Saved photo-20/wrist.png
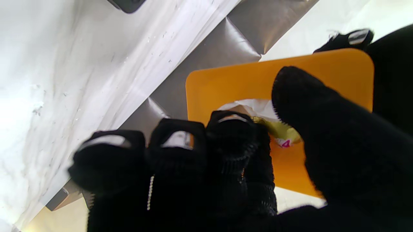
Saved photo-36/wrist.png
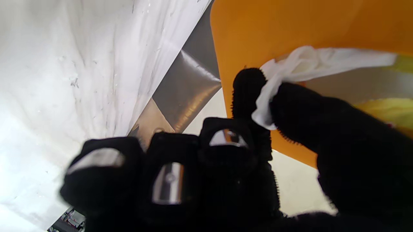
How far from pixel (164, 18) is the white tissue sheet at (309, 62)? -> Roughly 31.0 centimetres in a straight line.
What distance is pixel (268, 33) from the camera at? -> Depth: 9.9 centimetres.
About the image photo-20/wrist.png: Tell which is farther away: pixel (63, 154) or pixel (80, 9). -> Probably pixel (63, 154).
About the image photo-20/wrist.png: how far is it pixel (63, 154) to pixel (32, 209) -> approx 31.2 centimetres
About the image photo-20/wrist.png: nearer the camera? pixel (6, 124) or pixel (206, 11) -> Going with pixel (6, 124).
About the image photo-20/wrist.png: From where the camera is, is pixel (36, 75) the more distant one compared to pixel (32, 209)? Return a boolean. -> False
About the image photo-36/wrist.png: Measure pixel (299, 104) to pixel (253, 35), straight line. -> ~5.8 centimetres
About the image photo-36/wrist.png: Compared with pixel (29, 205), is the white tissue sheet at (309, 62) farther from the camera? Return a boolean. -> False
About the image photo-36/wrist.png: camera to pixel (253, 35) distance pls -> Maybe 10.5 centimetres.
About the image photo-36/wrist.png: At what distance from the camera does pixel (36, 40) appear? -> 13.9 centimetres or so.
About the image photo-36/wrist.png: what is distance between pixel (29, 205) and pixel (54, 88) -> It's about 29.0 centimetres.
